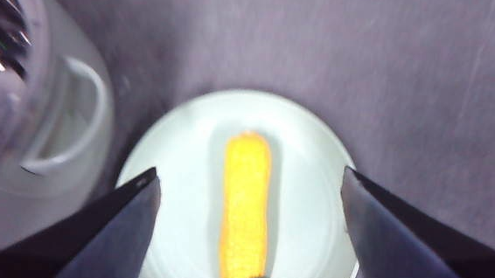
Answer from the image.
- Looking through the wrist camera, do I go up or down to face the plate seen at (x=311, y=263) head-on?
(1) up (2) down
- 2
- Current distance from fingertips to the lid seen at (x=6, y=43)?
(1) 12.4 inches (2) 8.4 inches
- 1
- Does the plate sit on the left-hand side of the gripper in this picture?
(1) Yes (2) No
- 2
- sideways offset the corn vs gripper
- Left by 0.2 inches.
- Measured only along the gripper's pointing direction, how far away from the fingertips is the corn?
(1) 10.9 inches (2) 4.6 inches (3) 7.1 inches
- 2
- Distance the end effector must still advance to draw level with the plate?
(1) 5.2 inches (2) 10.4 inches (3) 7.3 inches (4) 3.6 inches
- 1
